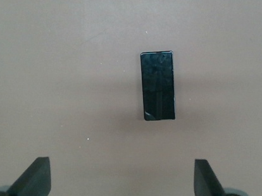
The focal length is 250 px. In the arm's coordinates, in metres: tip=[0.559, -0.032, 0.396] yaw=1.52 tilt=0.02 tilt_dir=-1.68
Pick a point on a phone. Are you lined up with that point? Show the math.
Phone: pixel (158, 86)
Spot straight below the gripper: (138, 81)
Offset right in the picture ≈ 0.046 m
Offset up in the picture ≈ -0.010 m
Picture right, in the arm's axes = (cos(yaw), sin(yaw)) = (cos(1.52), sin(1.52)) = (0.051, 0.999)
Picture up, in the arm's axes = (-sin(yaw), cos(yaw)) = (-0.999, 0.051)
Move = offset right × picture right + offset up × picture up = 0.046 × (0.051, 0.999) + (-0.010) × (-0.999, 0.051) = (0.012, 0.045) m
Target = tip + move = (0.559, -0.032) + (0.012, 0.045) = (0.571, 0.013) m
Length of the move = √(0.012² + 0.045²) = 0.047 m
Lined up (within 0.02 m)? 0.047 ≥ 0.02, so no
